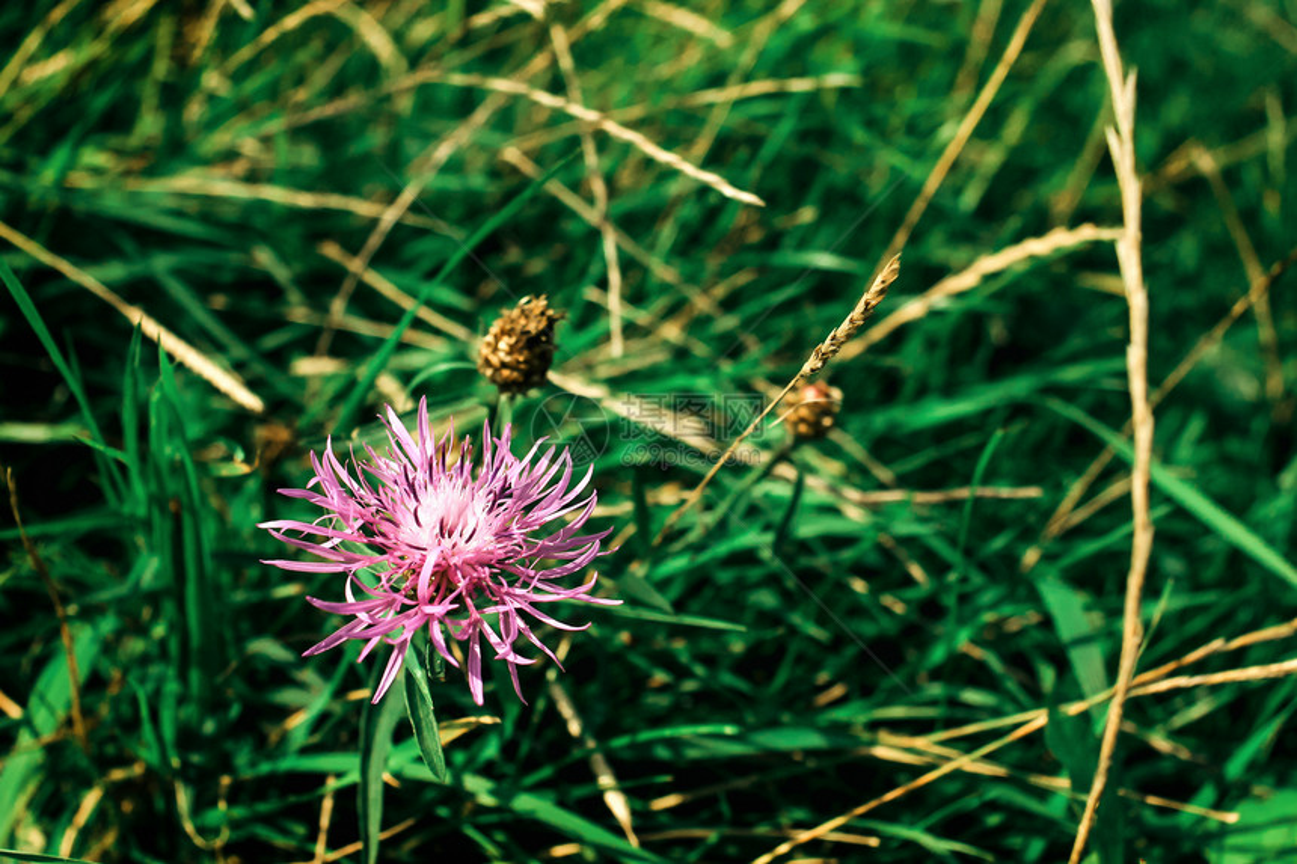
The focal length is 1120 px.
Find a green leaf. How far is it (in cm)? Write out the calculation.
Pixel: (423, 299)
Edge pixels: (308, 422), (576, 151)
Size in pixels = √((576 - 308)² + (422 - 151)²) = 381 px
True size ≈ 6.3 cm
Depth = focal length · true size / size in pixels = 1120 · 6.3 / 381 = 18.5 cm
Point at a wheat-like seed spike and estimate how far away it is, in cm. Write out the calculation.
Pixel: (852, 320)
Edge pixels: (804, 377), (899, 255)
Size in pixels = √((899 - 804)² + (377 - 255)²) = 155 px
True size ≈ 2.0 cm
Depth = focal length · true size / size in pixels = 1120 · 2.0 / 155 = 14.5 cm
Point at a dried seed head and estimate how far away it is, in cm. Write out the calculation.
Pixel: (519, 346)
Edge pixels: (499, 391), (545, 297)
Size in pixels = √((545 - 499)² + (391 - 297)²) = 105 px
True size ≈ 1.6 cm
Depth = focal length · true size / size in pixels = 1120 · 1.6 / 105 = 17.1 cm
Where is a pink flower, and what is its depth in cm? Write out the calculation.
Pixel: (445, 545)
Edge pixels: (261, 526), (596, 554)
Size in pixels = √((596 - 261)² + (554 - 526)²) = 336 px
True size ≈ 4.6 cm
Depth = focal length · true size / size in pixels = 1120 · 4.6 / 336 = 15.3 cm
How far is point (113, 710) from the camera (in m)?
0.19
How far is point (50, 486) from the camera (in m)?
0.22
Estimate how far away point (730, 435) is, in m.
0.24
